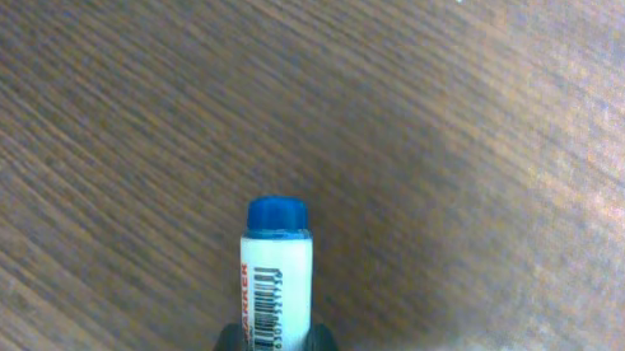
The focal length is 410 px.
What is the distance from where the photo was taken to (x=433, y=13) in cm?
10.5

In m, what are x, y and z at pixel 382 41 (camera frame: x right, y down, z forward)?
(0.017, -0.033, 0.105)

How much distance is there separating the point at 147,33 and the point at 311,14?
0.043m

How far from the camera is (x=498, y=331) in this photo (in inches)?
3.92

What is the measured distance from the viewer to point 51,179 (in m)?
0.102

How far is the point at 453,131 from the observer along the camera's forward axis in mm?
103

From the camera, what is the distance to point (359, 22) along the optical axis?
0.105 m

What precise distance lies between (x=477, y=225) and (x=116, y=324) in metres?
0.093

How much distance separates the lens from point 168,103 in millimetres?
104

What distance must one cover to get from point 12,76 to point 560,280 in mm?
147

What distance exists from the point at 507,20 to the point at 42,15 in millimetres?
119

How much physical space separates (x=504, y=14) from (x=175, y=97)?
0.084 metres

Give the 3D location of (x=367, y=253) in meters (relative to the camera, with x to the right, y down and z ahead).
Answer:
(0.013, 0.019, 0.101)

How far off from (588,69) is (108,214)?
0.123m

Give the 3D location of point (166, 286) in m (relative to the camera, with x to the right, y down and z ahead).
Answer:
(-0.037, 0.028, 0.100)

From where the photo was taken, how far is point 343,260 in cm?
10.1

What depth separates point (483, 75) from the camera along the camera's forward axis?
0.104 m

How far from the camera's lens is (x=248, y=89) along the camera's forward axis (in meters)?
0.104
